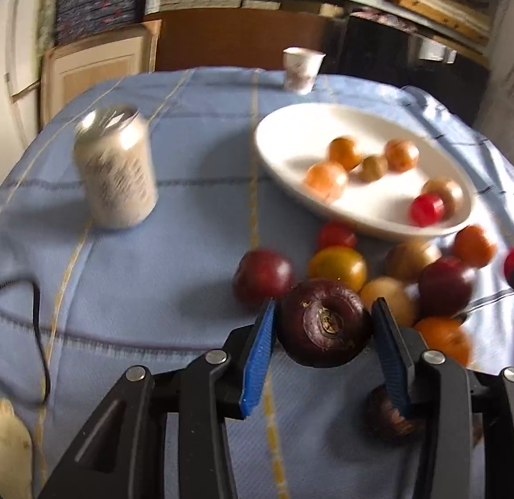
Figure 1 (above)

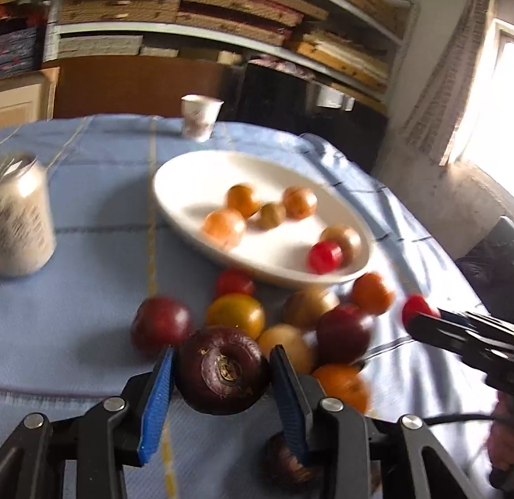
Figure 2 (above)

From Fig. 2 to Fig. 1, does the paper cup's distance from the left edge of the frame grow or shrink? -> grow
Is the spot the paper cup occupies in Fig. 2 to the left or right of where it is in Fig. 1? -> left
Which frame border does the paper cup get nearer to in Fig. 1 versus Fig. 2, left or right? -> right
